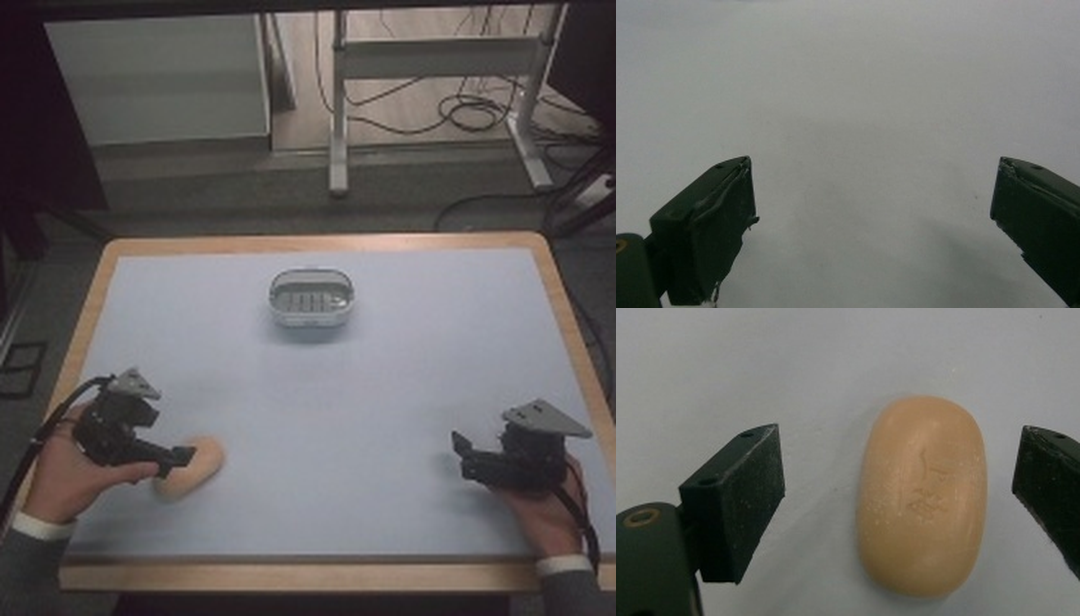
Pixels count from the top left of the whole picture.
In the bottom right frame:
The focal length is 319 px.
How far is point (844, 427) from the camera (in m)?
0.17
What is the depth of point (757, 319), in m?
0.18
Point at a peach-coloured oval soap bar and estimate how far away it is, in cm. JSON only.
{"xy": [923, 496], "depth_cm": 13.6}
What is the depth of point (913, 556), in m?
0.13
